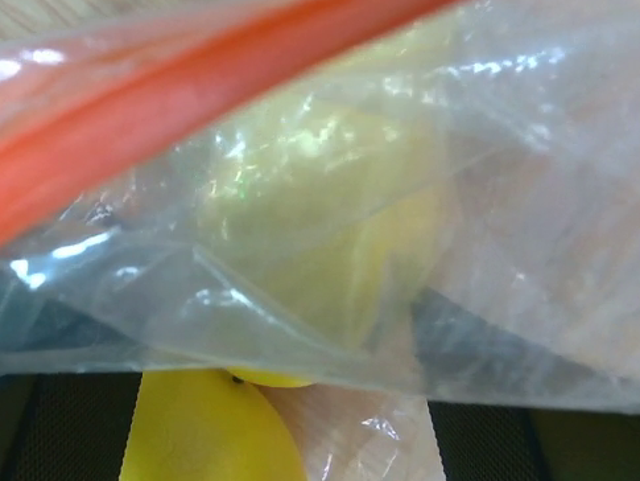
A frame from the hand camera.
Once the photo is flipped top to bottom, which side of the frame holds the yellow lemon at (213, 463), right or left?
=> left
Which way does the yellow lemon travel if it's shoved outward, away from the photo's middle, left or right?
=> left
